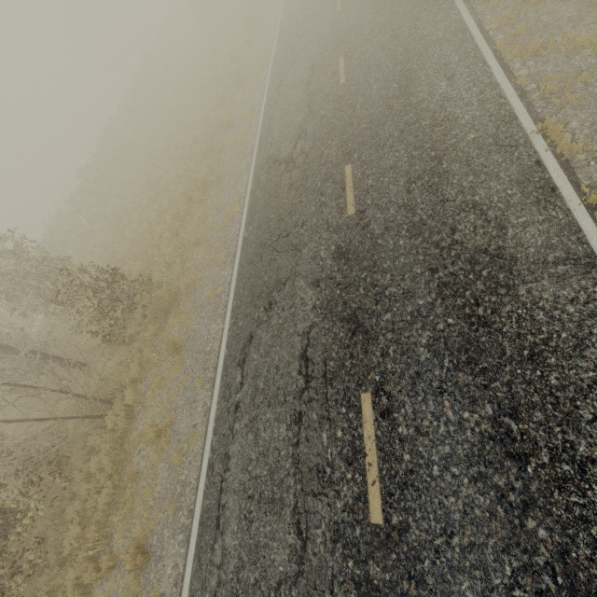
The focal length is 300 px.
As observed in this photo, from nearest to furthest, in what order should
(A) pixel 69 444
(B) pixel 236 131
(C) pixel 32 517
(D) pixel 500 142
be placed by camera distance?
(D) pixel 500 142 → (C) pixel 32 517 → (A) pixel 69 444 → (B) pixel 236 131

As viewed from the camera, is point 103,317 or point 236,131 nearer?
point 103,317

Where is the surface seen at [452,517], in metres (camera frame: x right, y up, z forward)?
(1.95, -2.76, 3.77)

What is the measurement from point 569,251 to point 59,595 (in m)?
12.2

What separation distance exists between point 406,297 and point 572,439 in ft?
9.30

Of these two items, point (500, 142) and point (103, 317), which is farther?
point (103, 317)

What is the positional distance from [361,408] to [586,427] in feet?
9.08

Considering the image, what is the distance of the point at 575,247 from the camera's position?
446 cm

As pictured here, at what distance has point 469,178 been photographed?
19.2 feet

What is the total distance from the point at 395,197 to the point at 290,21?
49.9ft

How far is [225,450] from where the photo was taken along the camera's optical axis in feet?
19.9

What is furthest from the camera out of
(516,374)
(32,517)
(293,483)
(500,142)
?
(32,517)

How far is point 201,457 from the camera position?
648cm

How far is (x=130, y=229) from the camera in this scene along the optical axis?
14.7 metres

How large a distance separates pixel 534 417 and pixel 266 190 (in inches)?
338

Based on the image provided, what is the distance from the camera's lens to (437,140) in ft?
21.9

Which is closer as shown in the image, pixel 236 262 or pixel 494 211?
pixel 494 211

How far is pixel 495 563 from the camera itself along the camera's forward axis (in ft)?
11.2

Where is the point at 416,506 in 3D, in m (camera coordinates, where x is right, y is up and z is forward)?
(1.58, -2.79, 4.00)

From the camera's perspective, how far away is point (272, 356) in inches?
253

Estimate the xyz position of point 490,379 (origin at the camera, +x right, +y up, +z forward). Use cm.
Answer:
(271, -114, 422)

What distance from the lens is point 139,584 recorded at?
5969mm
